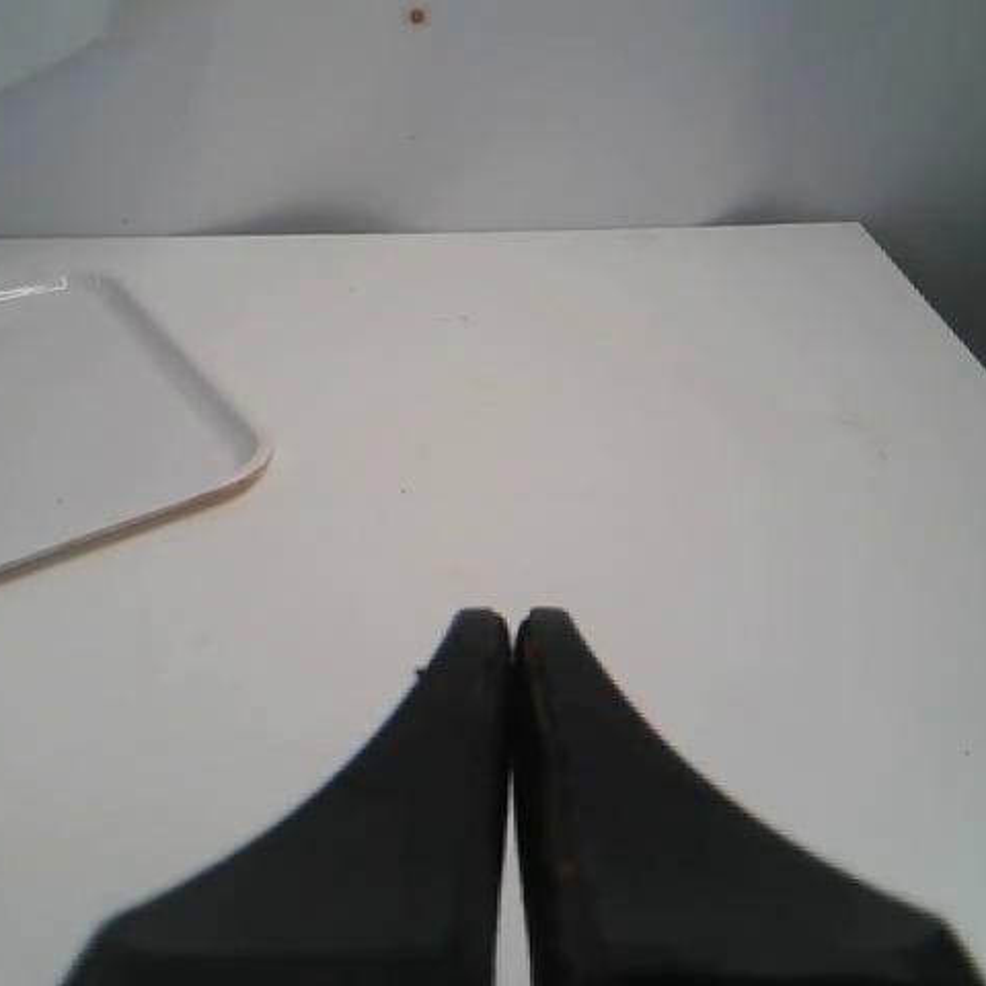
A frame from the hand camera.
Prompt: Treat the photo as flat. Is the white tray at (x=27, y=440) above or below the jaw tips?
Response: The white tray at (x=27, y=440) appears above the jaw tips in the photo.

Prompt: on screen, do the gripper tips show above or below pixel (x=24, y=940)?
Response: The gripper tips appear above pixel (x=24, y=940) in the 2D image.

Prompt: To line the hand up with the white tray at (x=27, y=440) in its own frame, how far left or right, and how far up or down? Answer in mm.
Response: To line the gripper up with the white tray at (x=27, y=440) in its own frame, it should move 216 mm to the left and 87 mm down.

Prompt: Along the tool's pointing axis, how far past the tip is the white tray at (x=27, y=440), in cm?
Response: About 34.9 cm.

